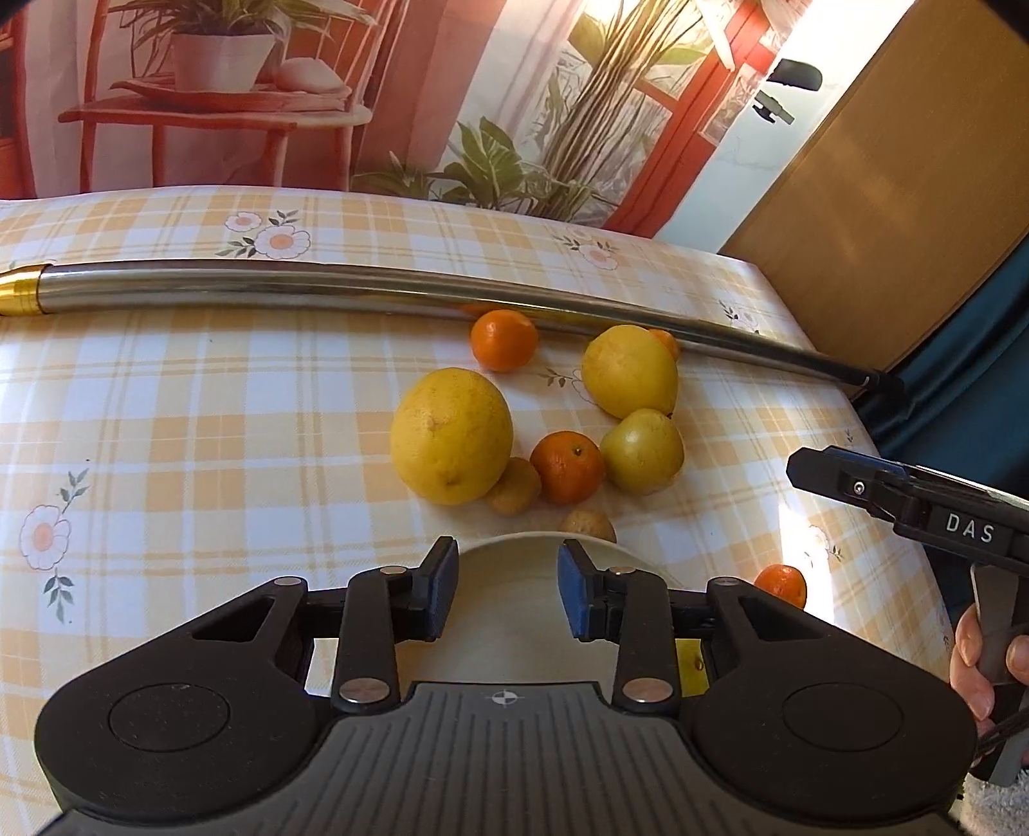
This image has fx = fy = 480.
In this image, the depth of the long metal pole is roughly 20.8 cm.
The yellow-green fruit @ (451, 433) is roughly 5.1 cm across.
